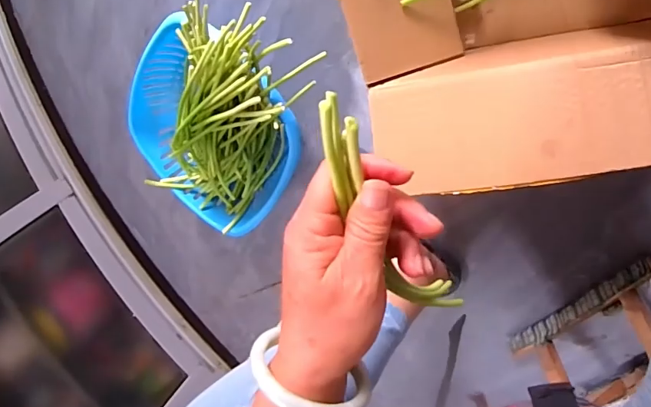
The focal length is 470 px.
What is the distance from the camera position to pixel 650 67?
1.111ft

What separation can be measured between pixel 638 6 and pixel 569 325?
461 mm

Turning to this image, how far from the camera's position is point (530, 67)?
0.402m

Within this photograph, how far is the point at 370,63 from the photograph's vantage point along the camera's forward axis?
0.479 metres

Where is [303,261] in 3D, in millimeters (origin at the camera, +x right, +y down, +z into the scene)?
(-12, 30, 247)

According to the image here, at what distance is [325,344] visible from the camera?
0.797 ft

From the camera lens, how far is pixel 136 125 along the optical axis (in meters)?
0.706

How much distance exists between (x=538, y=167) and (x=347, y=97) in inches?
11.84

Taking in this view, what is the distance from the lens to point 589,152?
1.231ft

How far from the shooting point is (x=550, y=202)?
56.7 cm

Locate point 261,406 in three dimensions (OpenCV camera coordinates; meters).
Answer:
(-0.045, 0.125, 0.271)

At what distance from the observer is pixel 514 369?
730mm

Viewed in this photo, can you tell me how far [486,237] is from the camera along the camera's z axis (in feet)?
2.101

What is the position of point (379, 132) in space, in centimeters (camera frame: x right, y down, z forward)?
(5.7, -7.6, 49.4)

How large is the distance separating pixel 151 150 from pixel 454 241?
1.602ft
